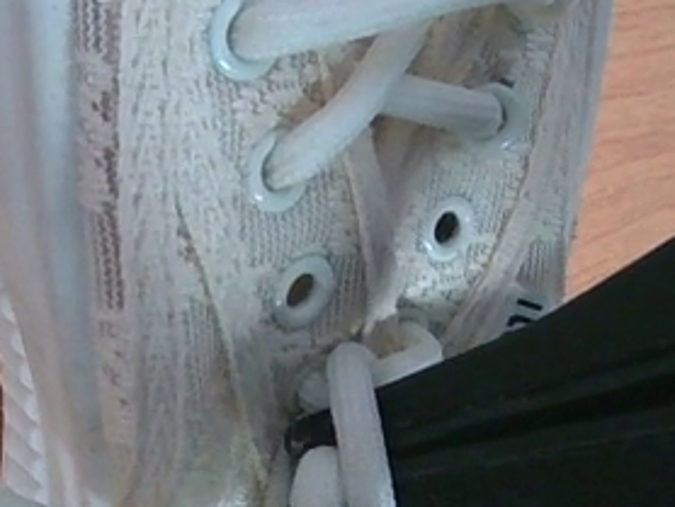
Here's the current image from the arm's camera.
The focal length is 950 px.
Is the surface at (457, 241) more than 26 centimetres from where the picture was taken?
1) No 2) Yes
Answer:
1
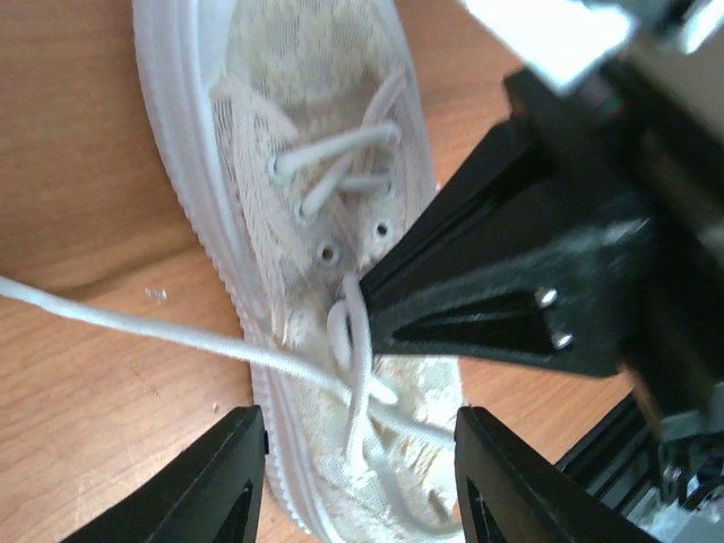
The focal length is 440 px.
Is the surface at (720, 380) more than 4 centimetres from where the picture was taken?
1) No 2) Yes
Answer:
2
